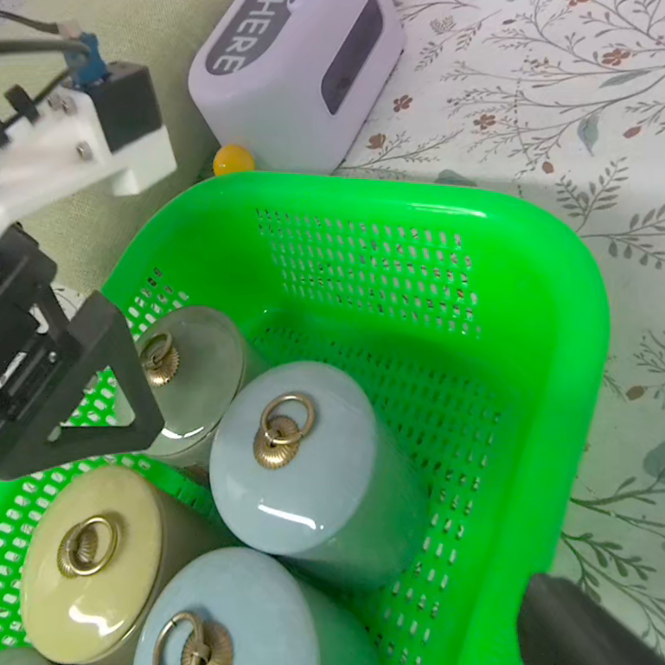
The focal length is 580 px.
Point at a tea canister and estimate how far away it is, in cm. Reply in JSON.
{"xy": [318, 491], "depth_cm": 23.1}
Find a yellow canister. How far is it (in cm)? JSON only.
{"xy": [116, 538], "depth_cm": 25.8}
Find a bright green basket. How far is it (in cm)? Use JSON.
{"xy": [439, 289], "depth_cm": 31.3}
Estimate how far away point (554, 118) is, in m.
0.397
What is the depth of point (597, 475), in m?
0.274
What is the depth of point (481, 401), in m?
0.316
